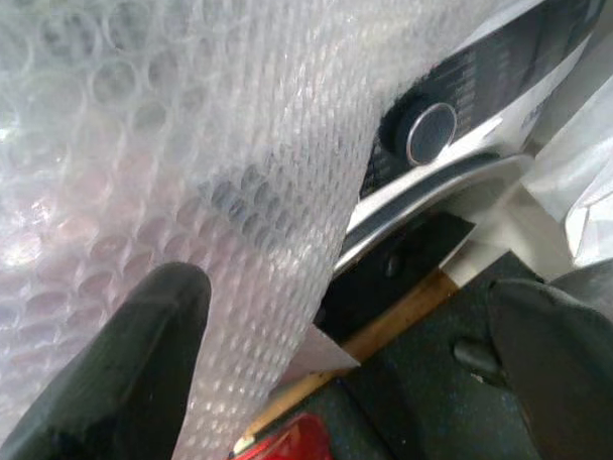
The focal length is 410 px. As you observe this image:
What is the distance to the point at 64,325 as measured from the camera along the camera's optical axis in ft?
0.331

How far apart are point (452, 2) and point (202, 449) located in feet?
0.794

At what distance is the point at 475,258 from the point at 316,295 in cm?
81.7

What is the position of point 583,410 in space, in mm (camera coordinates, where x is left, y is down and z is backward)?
(-47, 31, -69)

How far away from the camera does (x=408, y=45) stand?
0.202m

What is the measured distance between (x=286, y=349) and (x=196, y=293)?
0.126 metres

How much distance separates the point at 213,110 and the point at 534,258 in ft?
3.137

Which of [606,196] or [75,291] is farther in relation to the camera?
[606,196]

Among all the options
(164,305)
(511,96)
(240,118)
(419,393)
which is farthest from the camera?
(419,393)

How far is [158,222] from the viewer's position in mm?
107

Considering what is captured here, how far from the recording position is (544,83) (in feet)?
1.487

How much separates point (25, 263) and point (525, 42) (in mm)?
412

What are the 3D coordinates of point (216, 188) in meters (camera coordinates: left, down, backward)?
(0.027, -0.012, -0.121)

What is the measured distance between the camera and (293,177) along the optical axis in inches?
6.33

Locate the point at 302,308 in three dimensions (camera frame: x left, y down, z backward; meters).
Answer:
(0.002, 0.039, -0.202)

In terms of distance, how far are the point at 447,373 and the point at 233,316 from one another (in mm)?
742

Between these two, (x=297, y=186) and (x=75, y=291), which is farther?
(x=297, y=186)

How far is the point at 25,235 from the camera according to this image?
0.089 meters

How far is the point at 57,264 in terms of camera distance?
95 mm

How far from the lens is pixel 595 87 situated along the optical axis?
478 mm

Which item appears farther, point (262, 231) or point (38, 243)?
point (262, 231)

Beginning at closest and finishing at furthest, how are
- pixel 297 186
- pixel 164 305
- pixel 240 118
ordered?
pixel 164 305 < pixel 240 118 < pixel 297 186

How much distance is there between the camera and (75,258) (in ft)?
0.316
